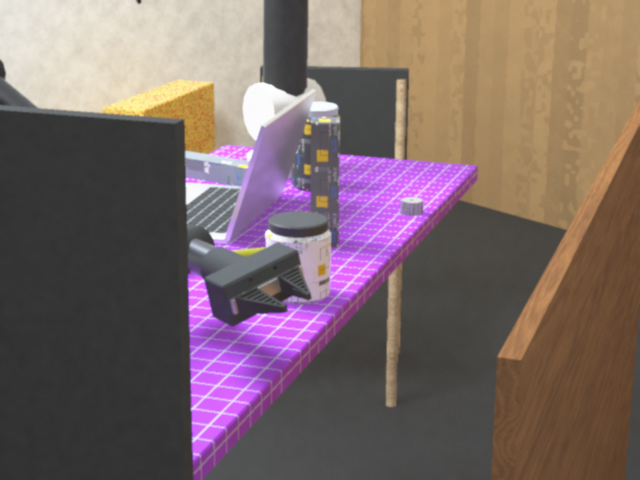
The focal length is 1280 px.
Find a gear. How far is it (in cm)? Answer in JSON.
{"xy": [411, 206], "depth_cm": 208.7}
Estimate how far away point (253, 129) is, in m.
2.339
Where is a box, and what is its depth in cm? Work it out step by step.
Position in the image: (326, 171)
Edge pixels: (311, 182), (338, 182)
Apparent size = 338 - 311 = 27 px
Actual size: about 4.0 cm
Distance from the camera = focal length * actual size / apparent size = 1280 * 4.0 / 27 = 189.6 cm
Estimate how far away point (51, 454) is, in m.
1.241
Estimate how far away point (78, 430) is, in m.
1.223
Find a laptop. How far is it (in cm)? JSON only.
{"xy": [258, 178], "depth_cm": 195.5}
